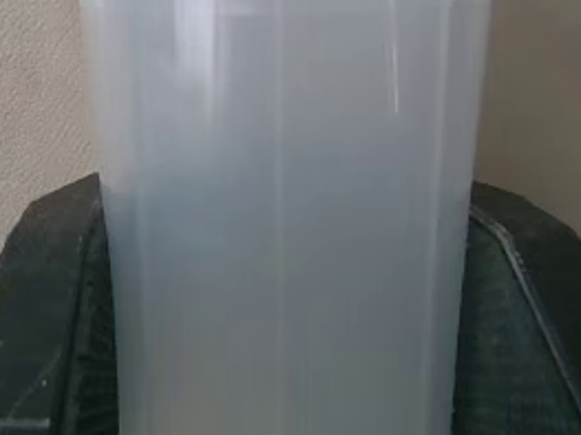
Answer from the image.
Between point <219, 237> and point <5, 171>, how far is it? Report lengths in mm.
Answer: 35 mm
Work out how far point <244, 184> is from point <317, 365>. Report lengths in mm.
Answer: 17 mm
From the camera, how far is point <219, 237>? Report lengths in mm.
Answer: 74 mm
